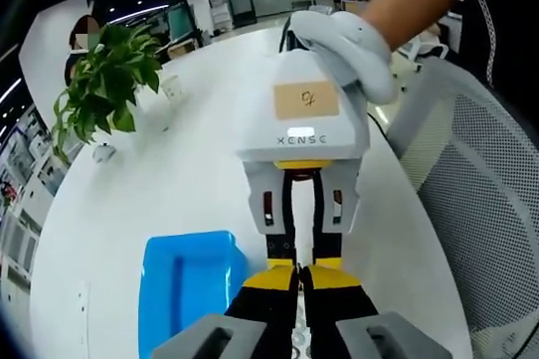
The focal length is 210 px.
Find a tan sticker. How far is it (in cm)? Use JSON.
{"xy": [302, 99], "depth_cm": 7.9}
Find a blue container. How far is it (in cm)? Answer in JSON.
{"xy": [194, 271], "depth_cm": 21.7}
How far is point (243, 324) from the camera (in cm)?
5.3
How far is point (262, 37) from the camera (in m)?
1.050
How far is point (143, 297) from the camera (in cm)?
14.9
